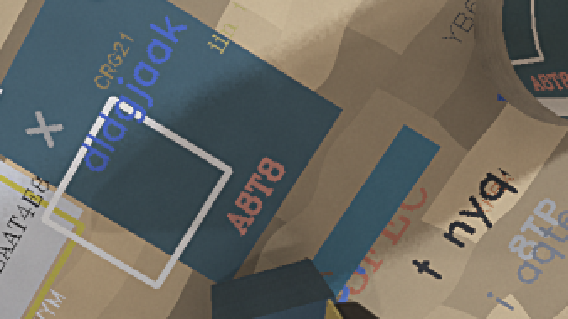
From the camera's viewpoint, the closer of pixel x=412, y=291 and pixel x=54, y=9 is pixel x=54, y=9.
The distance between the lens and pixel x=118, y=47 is 0.152 metres.
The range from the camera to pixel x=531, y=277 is 0.180 metres.
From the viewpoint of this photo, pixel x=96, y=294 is 0.158 metres away.
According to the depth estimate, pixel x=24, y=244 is 0.153 metres from the camera.
